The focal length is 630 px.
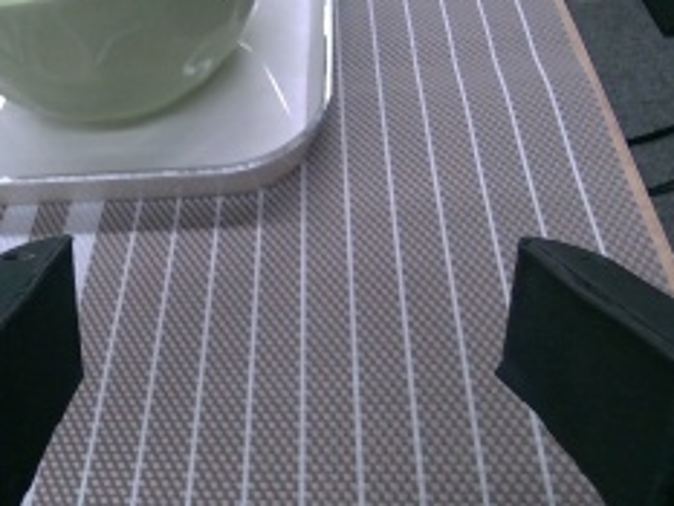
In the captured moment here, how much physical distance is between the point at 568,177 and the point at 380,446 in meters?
0.095

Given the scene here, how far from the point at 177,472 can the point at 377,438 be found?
47mm

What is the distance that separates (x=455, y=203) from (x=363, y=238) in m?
0.028

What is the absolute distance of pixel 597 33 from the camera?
1245mm

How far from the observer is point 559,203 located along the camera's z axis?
18.3cm

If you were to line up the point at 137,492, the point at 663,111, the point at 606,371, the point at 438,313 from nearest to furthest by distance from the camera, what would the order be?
the point at 606,371
the point at 137,492
the point at 438,313
the point at 663,111

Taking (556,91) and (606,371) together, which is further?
(556,91)

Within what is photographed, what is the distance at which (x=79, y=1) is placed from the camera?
0.145 m

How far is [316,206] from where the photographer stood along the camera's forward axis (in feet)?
0.613

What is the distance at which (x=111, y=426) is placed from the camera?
0.150 meters

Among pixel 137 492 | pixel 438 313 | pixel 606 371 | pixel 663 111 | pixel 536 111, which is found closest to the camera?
pixel 606 371

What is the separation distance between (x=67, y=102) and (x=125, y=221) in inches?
1.61

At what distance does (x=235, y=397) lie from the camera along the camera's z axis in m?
0.154

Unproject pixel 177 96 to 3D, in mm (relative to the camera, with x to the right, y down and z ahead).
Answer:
(-52, -51, 199)

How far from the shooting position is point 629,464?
76mm

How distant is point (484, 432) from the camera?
14.8cm

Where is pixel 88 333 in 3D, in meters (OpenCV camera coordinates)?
(-0.068, 0.022, 0.165)

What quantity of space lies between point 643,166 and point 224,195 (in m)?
1.007

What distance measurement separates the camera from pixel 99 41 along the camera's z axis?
0.522 feet

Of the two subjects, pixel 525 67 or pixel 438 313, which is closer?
pixel 438 313

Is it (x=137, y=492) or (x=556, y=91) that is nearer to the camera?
(x=137, y=492)

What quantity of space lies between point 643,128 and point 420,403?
1085 mm

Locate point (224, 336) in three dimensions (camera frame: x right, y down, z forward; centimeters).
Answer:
(-3.0, 2.2, 16.3)
